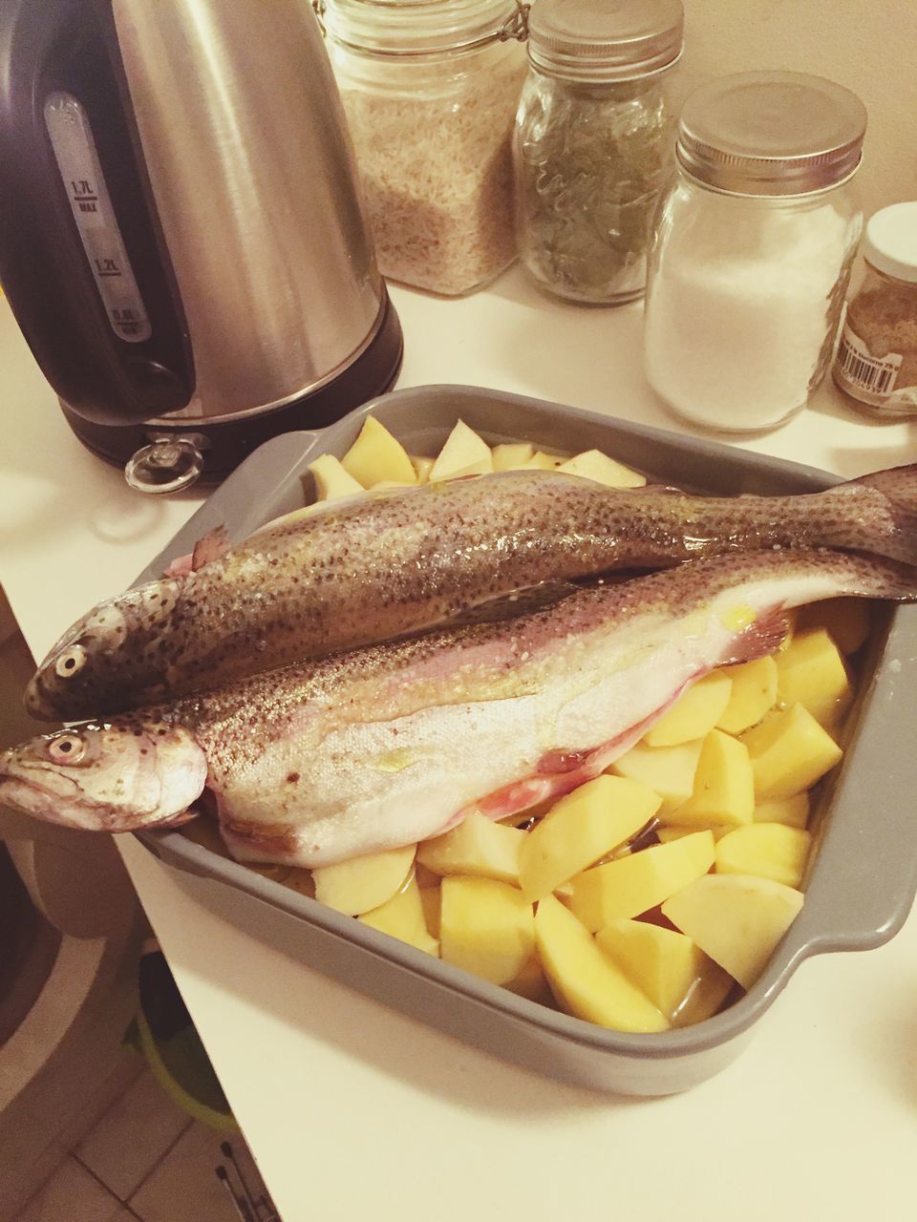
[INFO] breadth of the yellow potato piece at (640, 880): 2.0 cm
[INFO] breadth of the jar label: 3.3 cm
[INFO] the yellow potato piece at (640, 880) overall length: 5.6 cm
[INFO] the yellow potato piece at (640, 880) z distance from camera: 48.2 cm
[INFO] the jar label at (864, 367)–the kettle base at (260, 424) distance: 28.6 cm
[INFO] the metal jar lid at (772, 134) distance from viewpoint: 55.4 cm
